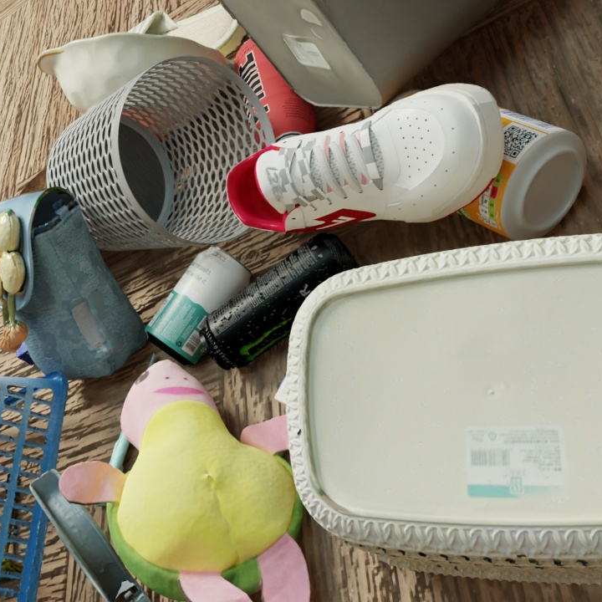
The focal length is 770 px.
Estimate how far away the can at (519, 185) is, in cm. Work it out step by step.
Opposite edges: (553, 125), (508, 239)
True size across the line of sight ≈ 9.0 cm
Apparent size = √((553 - 508)² + (239 - 125)²) = 123 px
Depth = focal length × true size / apparent size = 770 × 9.0 / 123 = 56.3 cm
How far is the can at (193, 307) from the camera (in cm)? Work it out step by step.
Opposite edges: (233, 256), (166, 353)
True size across the line of sight ≈ 10.4 cm
Apparent size = √((233 - 166)² + (353 - 256)²) = 118 px
Depth = focal length × true size / apparent size = 770 × 10.4 / 118 = 67.9 cm
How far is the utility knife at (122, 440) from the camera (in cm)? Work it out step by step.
Opposite edges: (153, 353), (115, 467)
True size across the line of sight ≈ 10.8 cm
Apparent size = √((153 - 115)² + (467 - 353)²) = 120 px
Depth = focal length × true size / apparent size = 770 × 10.8 / 120 = 69.3 cm
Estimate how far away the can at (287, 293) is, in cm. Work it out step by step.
Opposite edges: (208, 353), (347, 248)
True size across the line of sight ≈ 14.2 cm
Apparent size = √((347 - 208)² + (353 - 248)²) = 174 px
Depth = focal length × true size / apparent size = 770 × 14.2 / 174 = 62.8 cm
